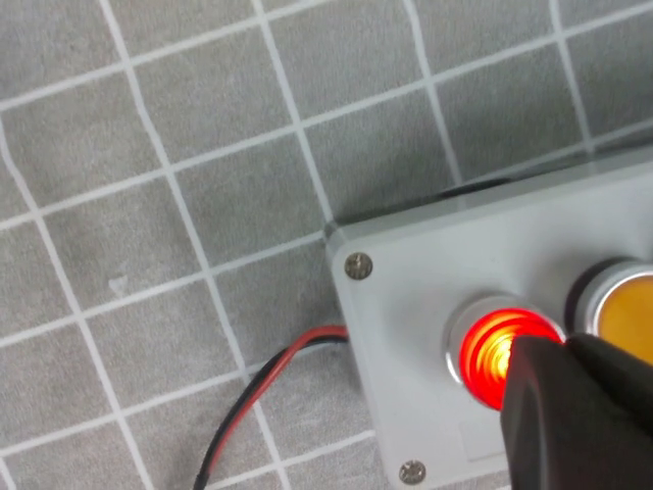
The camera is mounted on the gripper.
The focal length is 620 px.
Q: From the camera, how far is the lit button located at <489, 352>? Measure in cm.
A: 14.6 centimeters
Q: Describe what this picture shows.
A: A light grey box with a glowing red button, a yellow-orange button and red and black wires sits on a grey surface with a white grid, with a dark gripper part at the lower right.
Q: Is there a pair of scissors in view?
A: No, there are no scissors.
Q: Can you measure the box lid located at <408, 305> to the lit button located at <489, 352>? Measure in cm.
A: 2.7 centimeters
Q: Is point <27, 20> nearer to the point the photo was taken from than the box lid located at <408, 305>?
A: no
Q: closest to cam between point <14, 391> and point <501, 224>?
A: point <501, 224>
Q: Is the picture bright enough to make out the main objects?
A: Yes, the scene is lit well enough to see the main objects clearly.
